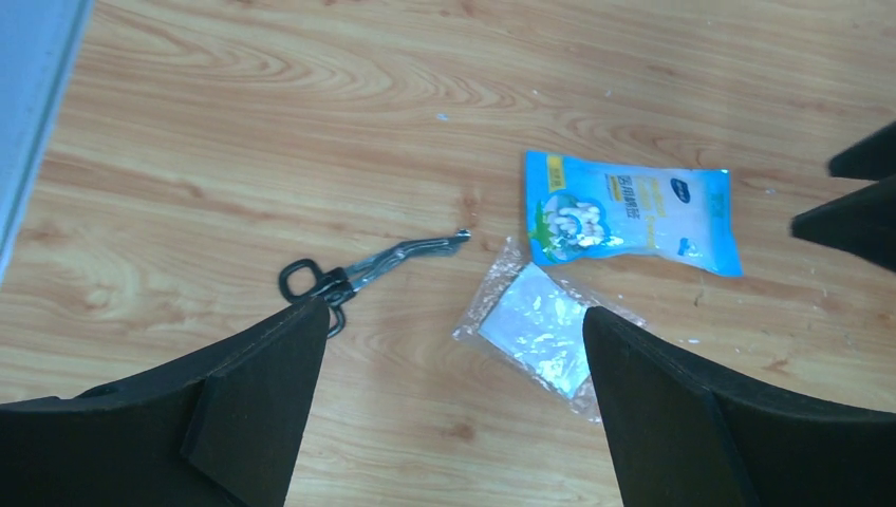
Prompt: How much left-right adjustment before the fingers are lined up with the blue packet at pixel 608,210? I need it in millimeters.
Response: To line the gripper up with the blue packet at pixel 608,210, it needs to move 115 mm right.

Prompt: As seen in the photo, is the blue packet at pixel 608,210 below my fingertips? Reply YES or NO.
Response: NO.

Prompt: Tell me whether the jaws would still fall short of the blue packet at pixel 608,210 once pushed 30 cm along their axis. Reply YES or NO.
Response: NO.

